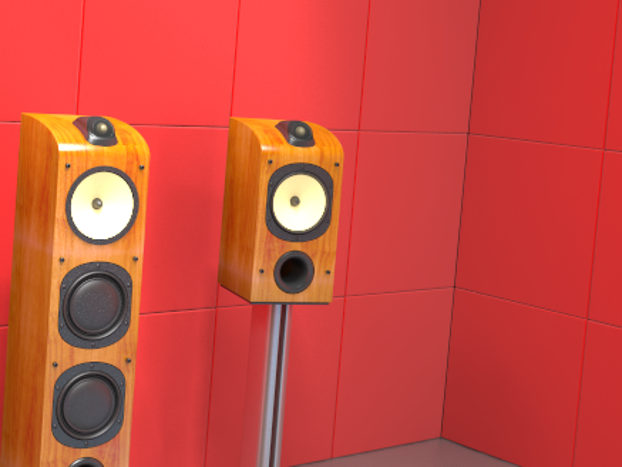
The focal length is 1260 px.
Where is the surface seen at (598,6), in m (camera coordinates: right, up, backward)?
(0.83, 0.66, -3.76)

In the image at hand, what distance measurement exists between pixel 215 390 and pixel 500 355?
3.29 feet

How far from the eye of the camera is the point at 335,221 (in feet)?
9.63

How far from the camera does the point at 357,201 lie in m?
3.82

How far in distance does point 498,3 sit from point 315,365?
1270mm

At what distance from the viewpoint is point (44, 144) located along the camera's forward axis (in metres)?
2.53

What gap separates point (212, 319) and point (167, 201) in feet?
1.25

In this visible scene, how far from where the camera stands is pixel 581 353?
3.85 m

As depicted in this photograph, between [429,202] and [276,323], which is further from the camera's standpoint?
[429,202]

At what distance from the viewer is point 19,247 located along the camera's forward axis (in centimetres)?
266

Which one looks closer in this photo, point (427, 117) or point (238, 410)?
point (238, 410)

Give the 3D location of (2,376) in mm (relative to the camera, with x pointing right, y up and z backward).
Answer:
(-754, -351, -3051)

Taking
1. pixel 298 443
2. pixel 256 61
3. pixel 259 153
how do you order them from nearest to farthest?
pixel 259 153 → pixel 256 61 → pixel 298 443

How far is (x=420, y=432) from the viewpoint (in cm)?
418

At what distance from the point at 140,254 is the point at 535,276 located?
1701 millimetres

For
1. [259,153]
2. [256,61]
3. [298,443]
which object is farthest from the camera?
[298,443]

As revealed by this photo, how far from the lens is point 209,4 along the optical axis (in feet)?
10.9

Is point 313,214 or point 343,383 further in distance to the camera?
point 343,383

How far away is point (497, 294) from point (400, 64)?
2.60 feet

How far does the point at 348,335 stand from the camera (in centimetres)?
388

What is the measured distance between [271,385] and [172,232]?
0.58m

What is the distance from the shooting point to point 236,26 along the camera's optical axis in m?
3.39

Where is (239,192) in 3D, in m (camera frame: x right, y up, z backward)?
(-0.17, 0.10, -2.96)
